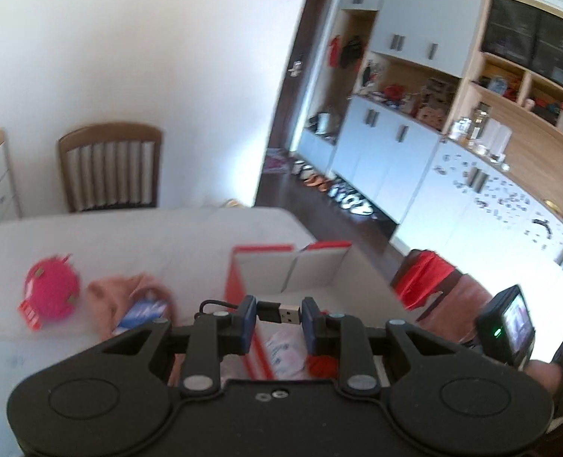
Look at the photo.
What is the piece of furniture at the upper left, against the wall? A wooden chair
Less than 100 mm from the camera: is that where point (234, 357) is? No.
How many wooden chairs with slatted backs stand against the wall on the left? One
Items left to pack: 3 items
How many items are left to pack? There are 3 items left to pack.
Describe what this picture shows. A black two-fingered gripper reaches over a white table with an open box, a round pink item and some cloth on it, in a room with a chair, white cabinets and shoes on the floor.
